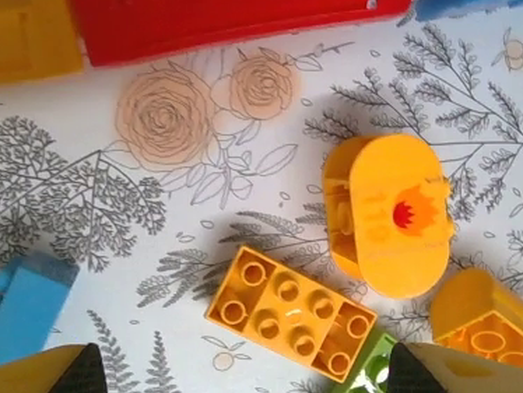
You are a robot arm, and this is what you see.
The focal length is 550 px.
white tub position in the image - no white tub in view
